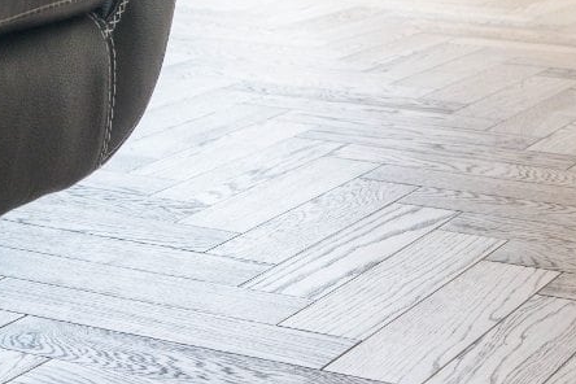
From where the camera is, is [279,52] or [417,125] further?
[279,52]

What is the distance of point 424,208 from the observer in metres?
1.71

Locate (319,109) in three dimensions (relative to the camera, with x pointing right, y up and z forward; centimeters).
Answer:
(5, 12, 222)

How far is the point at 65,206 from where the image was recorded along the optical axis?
5.67 ft

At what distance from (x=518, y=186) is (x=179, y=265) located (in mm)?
494

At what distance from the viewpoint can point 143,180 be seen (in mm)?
1832

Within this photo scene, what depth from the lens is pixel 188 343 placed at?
1.29m

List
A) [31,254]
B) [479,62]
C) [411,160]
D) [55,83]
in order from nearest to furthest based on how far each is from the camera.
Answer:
[55,83] → [31,254] → [411,160] → [479,62]

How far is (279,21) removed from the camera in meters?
3.06

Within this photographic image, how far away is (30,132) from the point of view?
1.12 m

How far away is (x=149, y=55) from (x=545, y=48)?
5.15ft

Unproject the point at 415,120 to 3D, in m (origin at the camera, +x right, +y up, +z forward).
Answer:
(0.19, 0.11, 2.15)

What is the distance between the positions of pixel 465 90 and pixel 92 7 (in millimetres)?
1245

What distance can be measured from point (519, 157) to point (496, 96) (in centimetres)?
39

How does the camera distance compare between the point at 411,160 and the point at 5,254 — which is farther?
the point at 411,160

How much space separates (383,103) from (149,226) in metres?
0.71

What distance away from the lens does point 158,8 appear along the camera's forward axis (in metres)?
1.27

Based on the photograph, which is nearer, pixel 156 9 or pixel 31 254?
pixel 156 9

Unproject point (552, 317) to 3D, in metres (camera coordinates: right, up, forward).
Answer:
(0.24, -0.11, 1.35)

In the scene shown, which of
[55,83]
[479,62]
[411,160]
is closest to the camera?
[55,83]

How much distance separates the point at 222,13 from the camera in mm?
3185

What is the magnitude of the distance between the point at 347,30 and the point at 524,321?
1656mm

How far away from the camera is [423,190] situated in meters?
1.78
